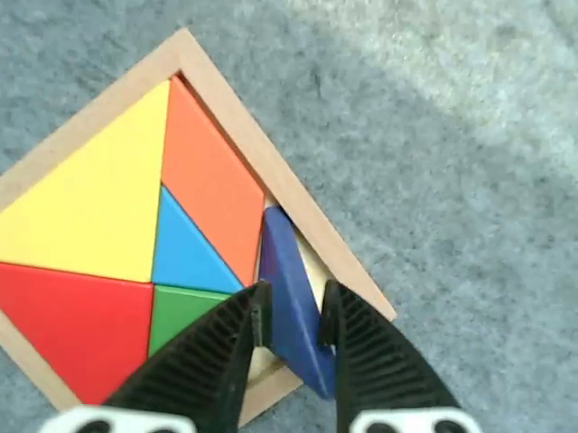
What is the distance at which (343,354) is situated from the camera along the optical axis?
0.092 m

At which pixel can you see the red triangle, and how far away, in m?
[72, 317], 0.141 m

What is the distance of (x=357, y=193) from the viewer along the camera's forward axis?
0.479ft

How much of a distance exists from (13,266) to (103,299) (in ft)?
0.105

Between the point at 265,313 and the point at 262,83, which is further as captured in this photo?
the point at 262,83

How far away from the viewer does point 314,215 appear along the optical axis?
0.461 ft

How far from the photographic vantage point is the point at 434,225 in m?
0.148

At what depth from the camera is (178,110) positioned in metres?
0.132

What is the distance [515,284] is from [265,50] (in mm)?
123

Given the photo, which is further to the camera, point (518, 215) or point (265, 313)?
point (518, 215)

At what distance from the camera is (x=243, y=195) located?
0.137m

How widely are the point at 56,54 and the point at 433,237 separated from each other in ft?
0.477

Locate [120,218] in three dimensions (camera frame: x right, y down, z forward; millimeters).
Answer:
(-59, 1, 136)

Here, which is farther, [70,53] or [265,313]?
[70,53]

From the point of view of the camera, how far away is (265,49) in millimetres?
139

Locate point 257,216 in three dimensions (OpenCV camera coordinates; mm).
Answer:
(-14, 0, 138)

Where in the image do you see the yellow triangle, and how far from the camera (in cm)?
(100, 194), 13.4 cm

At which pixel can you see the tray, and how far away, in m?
(234,127), 0.134 m

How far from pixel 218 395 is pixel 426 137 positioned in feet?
0.353

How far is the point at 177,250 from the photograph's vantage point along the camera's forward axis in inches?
5.45

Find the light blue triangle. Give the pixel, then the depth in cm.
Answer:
(189, 248), 13.8 cm
